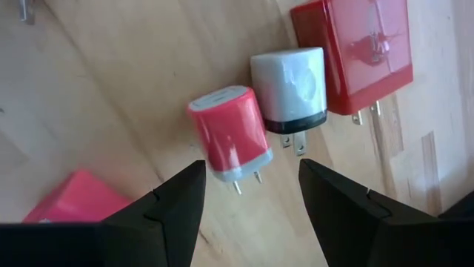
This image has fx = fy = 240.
[request] Quick one: how much further out is the spot at (343,117) than the spot at (352,201)? Use centimetres. A rough figure will do.
[reply] 9 centimetres
[request] Tell me how far it is between the spot at (343,117) and the spot at (388,194). Use centimetres. A rough figure will do.
[reply] 9 centimetres
[request] For the spot at (391,209) and the spot at (18,72), whose distance to the camera is larger?
[reply] The spot at (18,72)
[request] Depth of the spot at (336,111) from the viewer? Use centimetres. A rough figure will do.
[reply] 12 centimetres
[request] Is the spot at (119,104) or is the spot at (388,194) the farther one from the camera?
[reply] The spot at (388,194)
[request] Measure how far the spot at (119,104) and the spot at (18,72) are from each other. Use centimetres. A rough figure will do.
[reply] 4 centimetres
